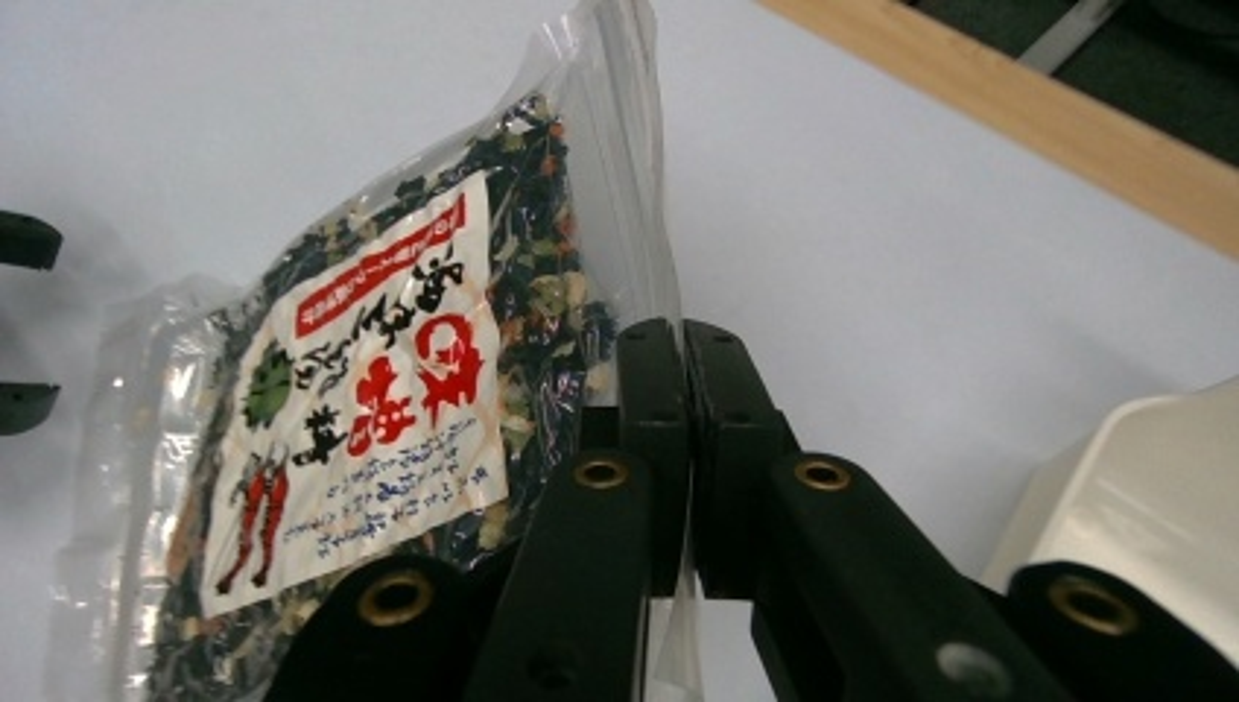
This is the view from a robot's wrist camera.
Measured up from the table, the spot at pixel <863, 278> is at 0.000 m.
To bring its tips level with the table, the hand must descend 0.131 m.
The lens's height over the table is 0.235 m.
